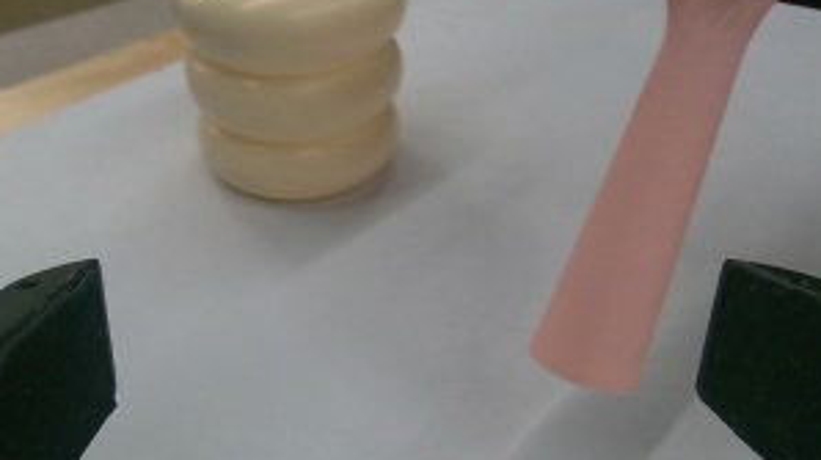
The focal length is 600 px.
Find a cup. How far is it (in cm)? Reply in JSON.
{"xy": [293, 70], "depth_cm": 24.5}
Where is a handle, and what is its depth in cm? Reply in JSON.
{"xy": [640, 216], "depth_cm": 16.1}
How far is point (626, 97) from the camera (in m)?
0.37
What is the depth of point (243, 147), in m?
0.28
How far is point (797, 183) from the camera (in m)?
0.30
